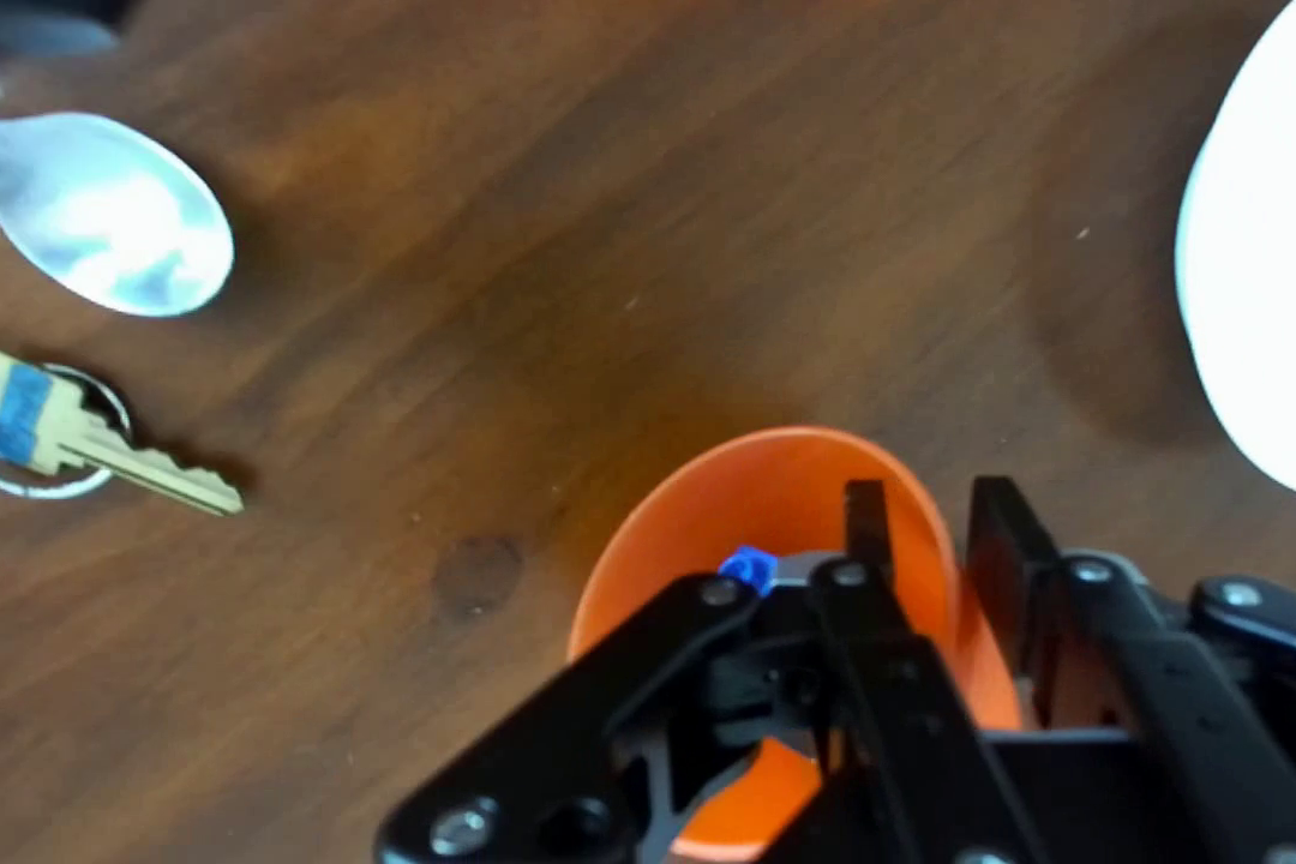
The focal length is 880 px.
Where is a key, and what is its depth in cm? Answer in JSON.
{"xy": [51, 433], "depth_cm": 16.5}
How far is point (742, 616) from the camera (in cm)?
11.6
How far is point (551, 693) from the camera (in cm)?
10.1
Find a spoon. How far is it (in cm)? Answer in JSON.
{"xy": [109, 214], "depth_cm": 15.5}
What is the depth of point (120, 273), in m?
0.156
